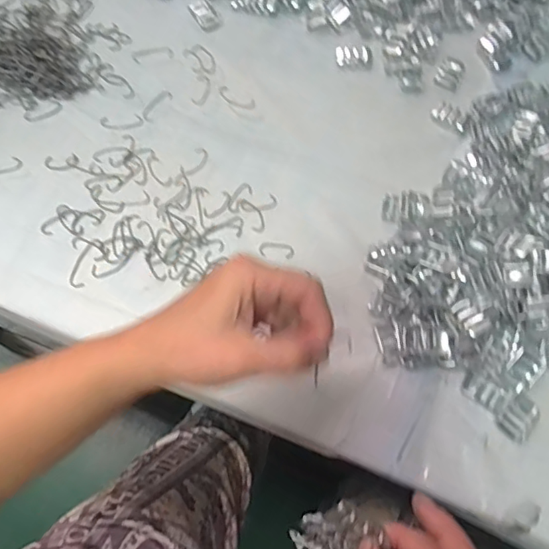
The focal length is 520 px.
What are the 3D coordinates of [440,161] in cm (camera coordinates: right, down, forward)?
(16.8, -11.5, 52.9)

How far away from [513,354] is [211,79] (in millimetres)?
404

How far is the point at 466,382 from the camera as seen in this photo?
44.5 cm

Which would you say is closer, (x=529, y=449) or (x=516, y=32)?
(x=529, y=449)

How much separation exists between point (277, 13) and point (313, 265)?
12.23 inches

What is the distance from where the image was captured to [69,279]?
1.524ft

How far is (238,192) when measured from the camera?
20.00 inches

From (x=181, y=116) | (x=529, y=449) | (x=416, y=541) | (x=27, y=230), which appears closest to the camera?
(x=416, y=541)

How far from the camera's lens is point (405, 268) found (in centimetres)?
46.2

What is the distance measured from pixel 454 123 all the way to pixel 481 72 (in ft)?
0.258

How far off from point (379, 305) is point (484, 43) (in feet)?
1.131

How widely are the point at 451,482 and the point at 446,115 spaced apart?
14.10 inches

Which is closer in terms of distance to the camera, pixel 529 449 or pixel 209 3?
pixel 529 449

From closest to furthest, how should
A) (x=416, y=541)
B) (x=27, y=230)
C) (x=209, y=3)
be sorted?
(x=416, y=541) < (x=27, y=230) < (x=209, y=3)

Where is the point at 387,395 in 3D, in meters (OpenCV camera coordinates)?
(0.096, 0.103, 0.442)

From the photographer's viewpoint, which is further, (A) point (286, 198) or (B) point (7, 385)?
(A) point (286, 198)

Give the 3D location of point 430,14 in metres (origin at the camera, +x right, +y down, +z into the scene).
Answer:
(0.179, -0.299, 0.600)

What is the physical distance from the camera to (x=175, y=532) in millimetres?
503

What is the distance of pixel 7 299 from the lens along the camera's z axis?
46.0 centimetres

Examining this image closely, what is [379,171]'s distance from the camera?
0.527 metres

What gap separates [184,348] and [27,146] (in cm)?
35.6

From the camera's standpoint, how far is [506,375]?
44.6 centimetres

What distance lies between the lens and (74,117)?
532 millimetres
